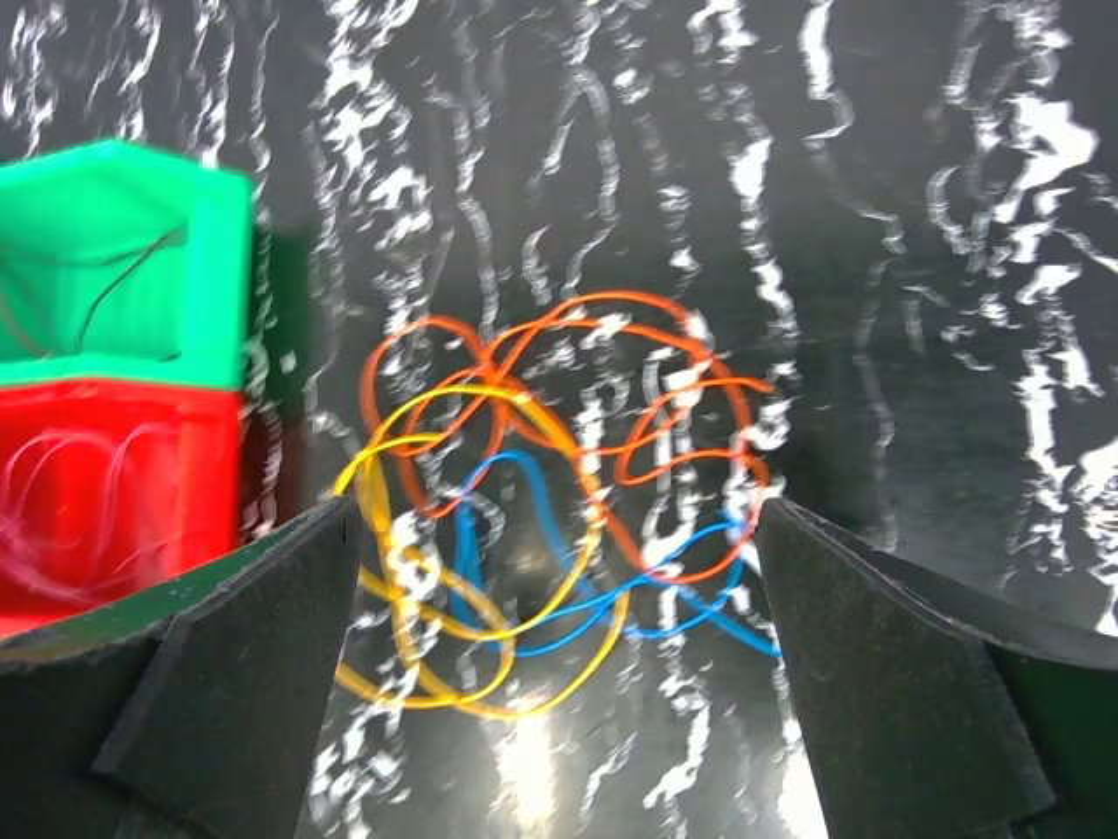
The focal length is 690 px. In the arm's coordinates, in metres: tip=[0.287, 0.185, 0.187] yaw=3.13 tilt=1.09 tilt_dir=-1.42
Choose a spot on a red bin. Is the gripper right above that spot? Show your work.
Red bin: at (117, 471)
Spot straight below the gripper: (681, 537)
Offset right in the picture ≈ -0.330 m
Offset up in the picture ≈ 0.044 m
Picture right, in the arm's axes = (cos(yaw), sin(yaw)) = (cos(3.13), sin(3.13)) = (-1.000, 0.012)
Picture up, in the arm's axes = (-sin(yaw), cos(yaw)) = (-0.012, -1.000)
Move = offset right * picture right + offset up * picture up = -0.330 * (-1.000, 0.012) + 0.044 * (-0.012, -1.000) = (0.329, -0.048) m
Target = tip + move = (0.287, 0.185) + (0.329, -0.048) = (0.616, 0.137) m
Distance to move = sqrt(0.329^2 + (-0.048)^2) = 0.332 m
Lined up (within 0.02 m)? 0.332 >= 0.02, so no
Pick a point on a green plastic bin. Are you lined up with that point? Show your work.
Green plastic bin: at (126, 240)
Spot straight below the gripper: (681, 537)
Offset right in the picture ≈ -0.330 m
Offset up in the picture ≈ 0.186 m
Picture right, in the arm's axes = (cos(yaw), sin(yaw)) = (cos(3.13), sin(3.13)) = (-1.000, 0.012)
Picture up, in the arm's axes = (-sin(yaw), cos(yaw)) = (-0.012, -1.000)
Move = offset right * picture right + offset up * picture up = -0.330 * (-1.000, 0.012) + 0.186 * (-0.012, -1.000) = (0.328, -0.190) m
Target = tip + move = (0.287, 0.185) + (0.328, -0.190) = (0.615, -0.005) m
Distance to move = sqrt(0.328^2 + (-0.190)^2) = 0.379 m
Lined up (within 0.02 m)? 0.379 >= 0.02, so no
